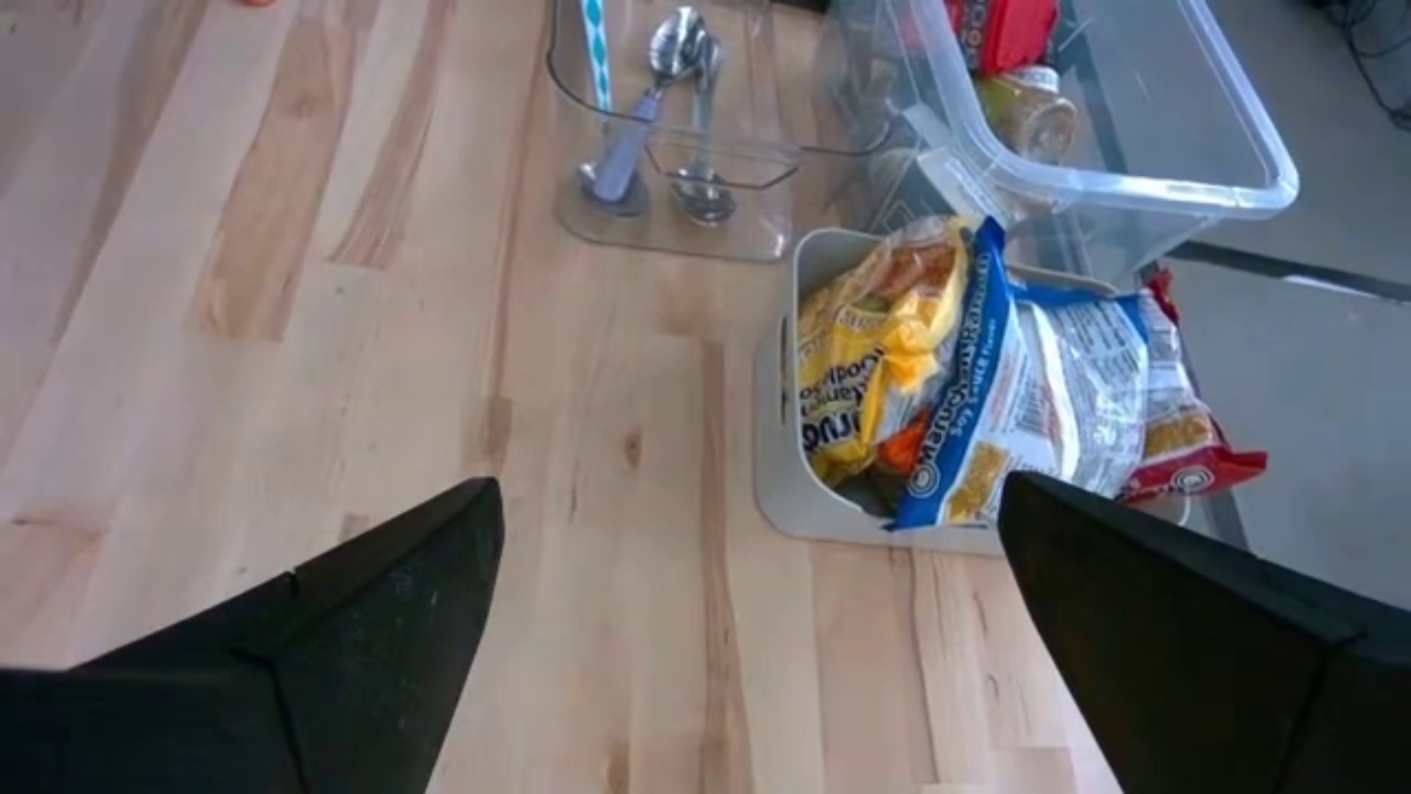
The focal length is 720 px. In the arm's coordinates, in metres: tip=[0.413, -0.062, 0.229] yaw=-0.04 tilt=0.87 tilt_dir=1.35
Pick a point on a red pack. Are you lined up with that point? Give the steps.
Red pack: at (1193, 466)
Where the gripper would land if it went straight down: (612, 684)
Gap right in the picture ≈ 0.242 m
Gap up in the picture ≈ 0.086 m
Picture right, in the arm's axes = (cos(yaw), sin(yaw)) = (cos(-0.04), sin(-0.04)) = (0.999, -0.040)
Picture up, in the arm's axes = (-sin(yaw), cos(yaw)) = (0.040, 0.999)
Move = gap right × picture right + gap up × picture up = 0.242 × (0.999, -0.040) + 0.086 × (0.040, 0.999) = (0.245, 0.076) m
Goal = tip + move = (0.413, -0.062) + (0.245, 0.076) = (0.658, 0.014) m
Distance to move = √(0.245² + 0.076²) = 0.257 m
Lined up (within 0.02 m)? 0.257 ≥ 0.02, so no
